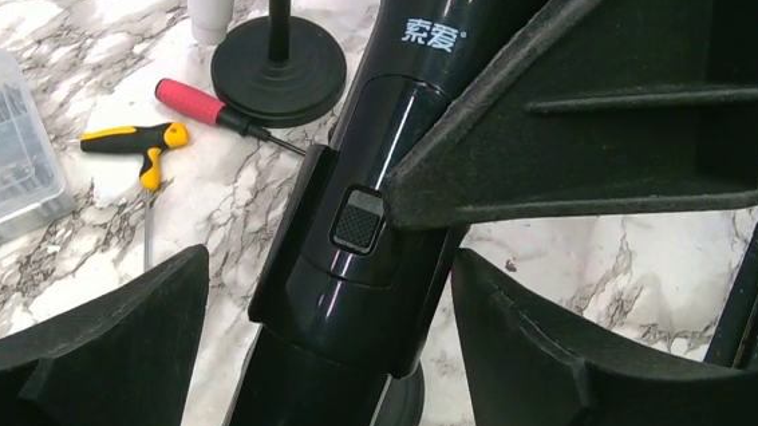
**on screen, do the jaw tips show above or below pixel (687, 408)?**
The jaw tips appear above pixel (687, 408) in the image.

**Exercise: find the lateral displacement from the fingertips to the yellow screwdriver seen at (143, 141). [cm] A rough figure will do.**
Something like 15 cm to the left.

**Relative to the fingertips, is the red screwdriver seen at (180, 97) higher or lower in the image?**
In the image, the red screwdriver seen at (180, 97) appears higher than the fingertips.

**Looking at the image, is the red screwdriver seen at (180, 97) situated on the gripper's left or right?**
Easy: left.

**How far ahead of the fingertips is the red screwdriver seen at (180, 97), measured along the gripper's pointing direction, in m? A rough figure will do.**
Something like 0.24 m.

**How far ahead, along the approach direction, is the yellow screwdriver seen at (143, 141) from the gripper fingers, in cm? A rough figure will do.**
20 cm.

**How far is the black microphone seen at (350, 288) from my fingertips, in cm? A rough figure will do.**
Distance is 3 cm.

